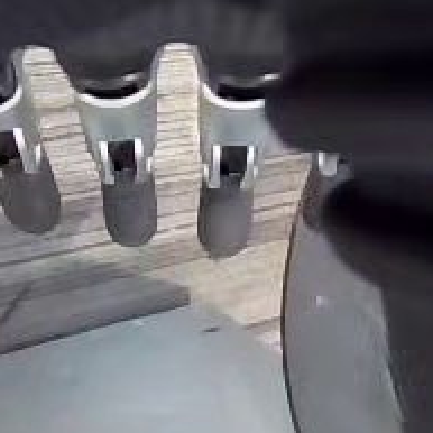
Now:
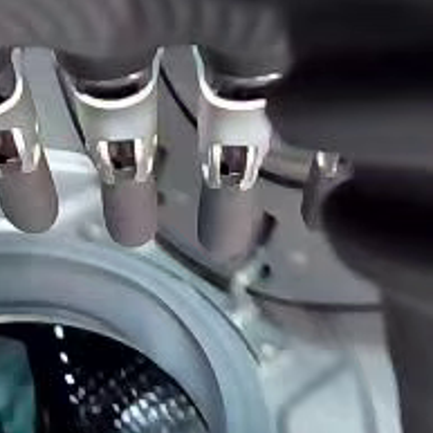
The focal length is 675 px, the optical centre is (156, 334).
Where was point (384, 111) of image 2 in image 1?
on the gripper
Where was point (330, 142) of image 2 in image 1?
on the gripper
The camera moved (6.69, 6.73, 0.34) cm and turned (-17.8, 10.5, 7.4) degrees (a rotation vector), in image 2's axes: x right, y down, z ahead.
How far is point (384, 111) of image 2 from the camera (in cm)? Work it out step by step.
In image 1: it moves with the camera, so can't triangulate
Depth ≈ 5.3 cm
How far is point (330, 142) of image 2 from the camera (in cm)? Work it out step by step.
In image 1: it moves with the camera, so can't triangulate
Depth ≈ 5.9 cm
